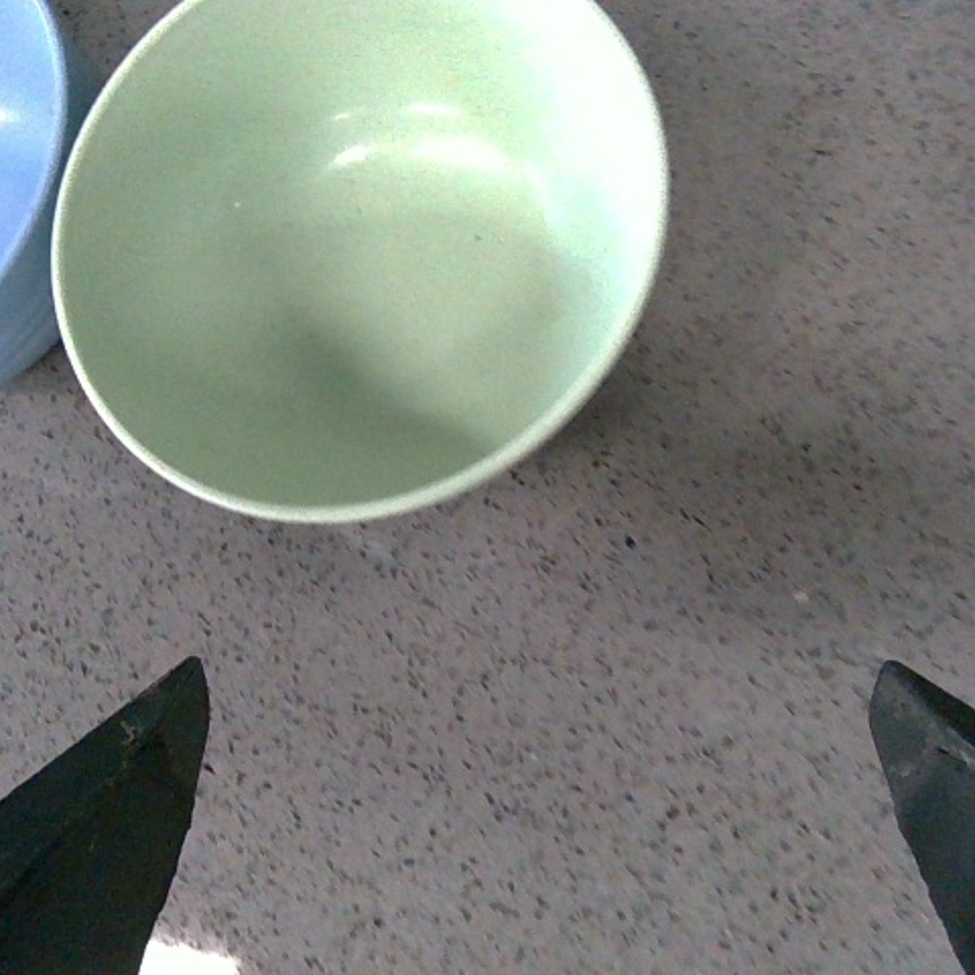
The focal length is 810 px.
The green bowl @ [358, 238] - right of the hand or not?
No.
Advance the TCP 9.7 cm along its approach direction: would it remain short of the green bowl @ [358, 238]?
Yes.
